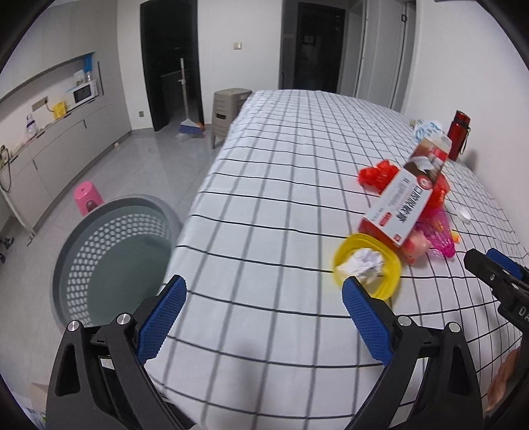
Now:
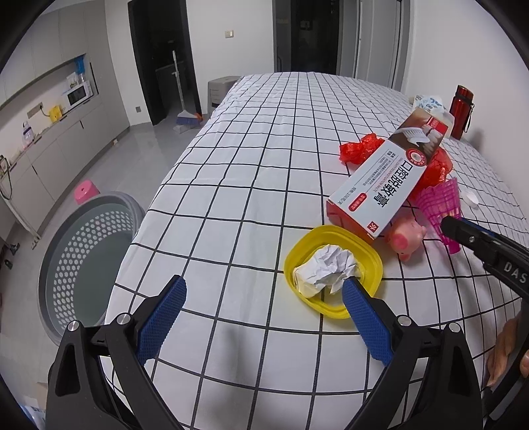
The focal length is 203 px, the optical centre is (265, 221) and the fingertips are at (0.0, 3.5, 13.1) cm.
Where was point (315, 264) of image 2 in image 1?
[355, 262]
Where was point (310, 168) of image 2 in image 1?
[335, 187]
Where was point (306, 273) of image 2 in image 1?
[349, 268]
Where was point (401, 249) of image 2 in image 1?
[410, 254]
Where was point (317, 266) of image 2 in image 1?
[357, 263]
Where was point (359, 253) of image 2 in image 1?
[384, 256]
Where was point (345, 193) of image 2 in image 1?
[375, 212]
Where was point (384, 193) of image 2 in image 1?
[403, 212]
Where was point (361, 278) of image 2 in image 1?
[384, 275]
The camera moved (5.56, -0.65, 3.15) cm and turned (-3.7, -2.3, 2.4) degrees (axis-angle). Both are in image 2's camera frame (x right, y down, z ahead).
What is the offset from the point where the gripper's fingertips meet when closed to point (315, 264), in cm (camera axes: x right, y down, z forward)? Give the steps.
Match in image 1: (355, 262)
Lens distortion: too large to triangulate
Depth ≈ 14.0 cm
Right of the camera ≈ 3.6 cm
Down from the camera ≈ 3.1 cm
From the fingertips = (right, down, depth) − fingertips = (3.6, 3.1, 14.0) − (0.0, 3.5, 13.1) = (3.6, -0.4, 0.9) cm
If I closed now, would that point be between the fingertips? maybe
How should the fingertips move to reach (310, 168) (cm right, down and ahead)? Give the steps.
Match in image 1: (335, 187)
Lens distortion: too large to triangulate
Depth ≈ 24.9 cm
Right of the camera ≈ 5.8 cm
Down from the camera ≈ -6.7 cm
From the fingertips = (right, down, depth) − fingertips = (5.8, -6.7, 24.9) − (0.0, 3.5, 13.1) = (5.8, -10.2, 11.8) cm
If I closed now, would that point be between the fingertips? no
